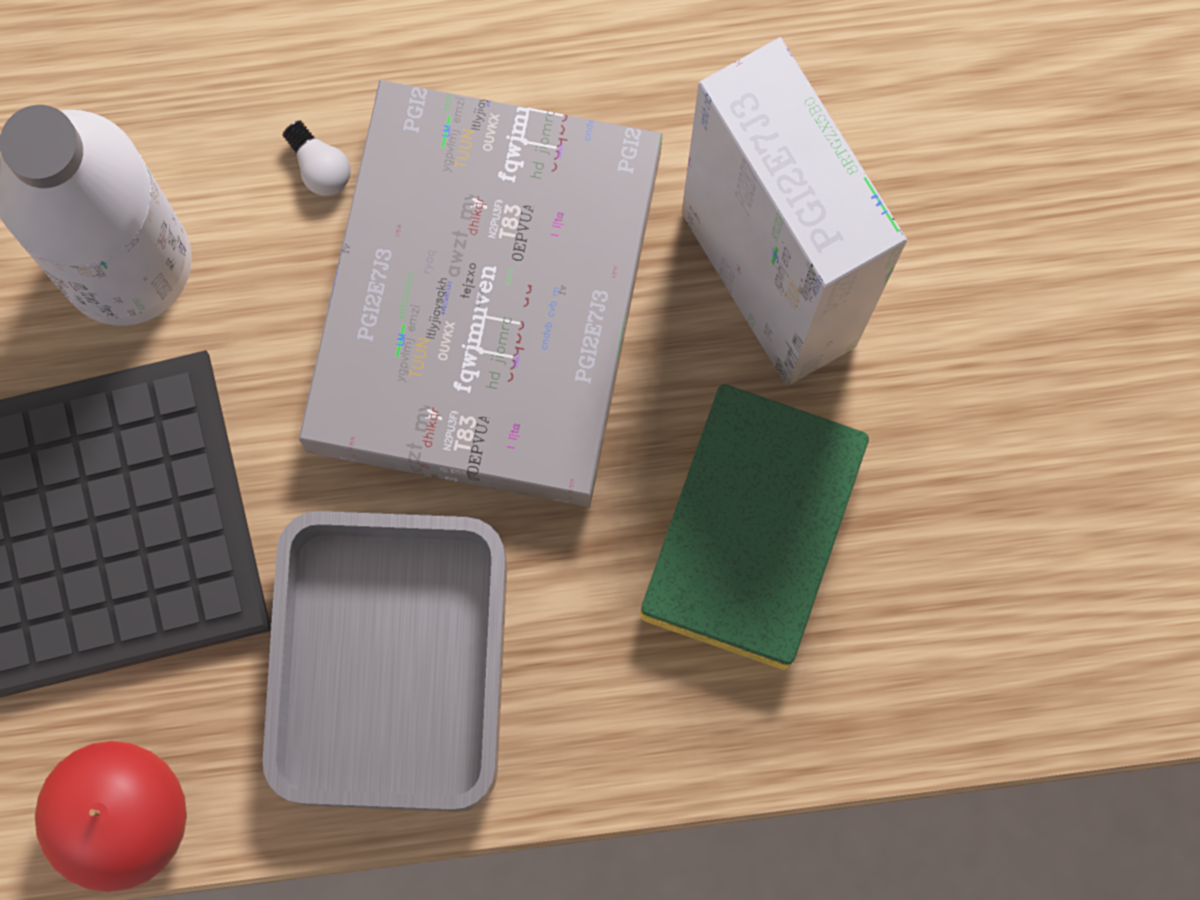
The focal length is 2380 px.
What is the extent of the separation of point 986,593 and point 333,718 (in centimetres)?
29.6

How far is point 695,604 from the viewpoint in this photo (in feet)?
3.406

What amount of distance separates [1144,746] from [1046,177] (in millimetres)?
264

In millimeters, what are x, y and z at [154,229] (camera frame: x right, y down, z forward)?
(-189, -93, 1010)

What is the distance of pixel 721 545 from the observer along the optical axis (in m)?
1.043

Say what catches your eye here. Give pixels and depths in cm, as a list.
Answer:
- bulb [317, 160]: 108.1 cm
- box [786, 212]: 91.3 cm

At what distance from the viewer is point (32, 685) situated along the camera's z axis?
1046mm

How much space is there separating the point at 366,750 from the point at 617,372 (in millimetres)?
204

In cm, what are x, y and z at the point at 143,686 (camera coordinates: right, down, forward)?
(-20.3, 10.5, 105.8)

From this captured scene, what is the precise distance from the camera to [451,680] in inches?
41.58

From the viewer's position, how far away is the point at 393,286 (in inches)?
41.69

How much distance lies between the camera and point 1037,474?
107.8cm

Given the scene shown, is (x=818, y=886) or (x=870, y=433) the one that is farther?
(x=818, y=886)

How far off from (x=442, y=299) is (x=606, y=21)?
16.4cm

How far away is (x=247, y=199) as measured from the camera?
1100mm

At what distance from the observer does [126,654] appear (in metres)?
1.047

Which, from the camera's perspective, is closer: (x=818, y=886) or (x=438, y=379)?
(x=438, y=379)
